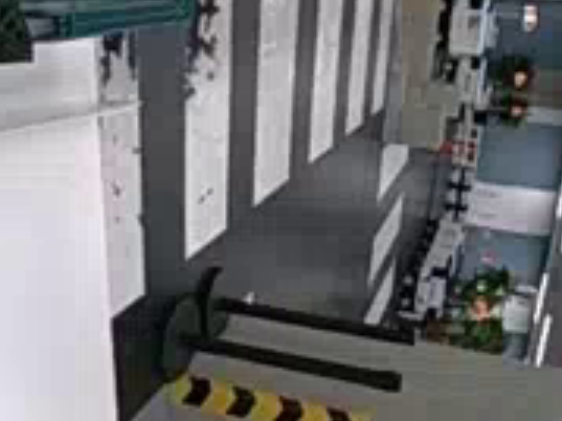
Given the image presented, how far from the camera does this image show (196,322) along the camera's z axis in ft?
8.930

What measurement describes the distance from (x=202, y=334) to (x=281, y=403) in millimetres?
504

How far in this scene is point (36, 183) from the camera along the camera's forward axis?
53.3cm

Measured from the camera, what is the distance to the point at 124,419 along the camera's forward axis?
7.669 ft

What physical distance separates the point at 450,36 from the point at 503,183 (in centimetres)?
631.4

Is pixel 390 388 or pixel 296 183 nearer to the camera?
pixel 390 388

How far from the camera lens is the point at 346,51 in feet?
15.447

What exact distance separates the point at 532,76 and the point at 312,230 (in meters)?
10.477

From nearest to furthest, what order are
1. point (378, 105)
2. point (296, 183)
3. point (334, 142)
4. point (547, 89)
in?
point (296, 183), point (334, 142), point (378, 105), point (547, 89)

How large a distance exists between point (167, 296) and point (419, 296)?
7.910 metres

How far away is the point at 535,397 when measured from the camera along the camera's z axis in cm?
273.3

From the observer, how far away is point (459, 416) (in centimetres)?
258.4

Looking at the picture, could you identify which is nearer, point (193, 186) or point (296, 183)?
point (193, 186)

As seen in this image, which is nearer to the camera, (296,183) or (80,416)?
(80,416)

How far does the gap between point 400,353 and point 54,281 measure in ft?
8.685

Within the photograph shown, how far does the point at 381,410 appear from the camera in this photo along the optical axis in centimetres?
261.3

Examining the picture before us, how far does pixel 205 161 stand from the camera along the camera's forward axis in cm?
272.2

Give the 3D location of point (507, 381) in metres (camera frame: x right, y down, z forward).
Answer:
(0.962, 0.730, 2.831)

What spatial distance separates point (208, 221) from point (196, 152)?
33.5 centimetres

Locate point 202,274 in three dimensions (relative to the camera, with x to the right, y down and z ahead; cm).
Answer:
(-32.6, 27.2, 283.7)

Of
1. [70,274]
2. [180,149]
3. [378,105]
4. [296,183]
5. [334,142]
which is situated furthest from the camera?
[378,105]

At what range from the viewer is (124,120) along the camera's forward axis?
208.3 centimetres

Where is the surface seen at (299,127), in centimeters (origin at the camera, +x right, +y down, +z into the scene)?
(10.8, -46.2, 389.5)
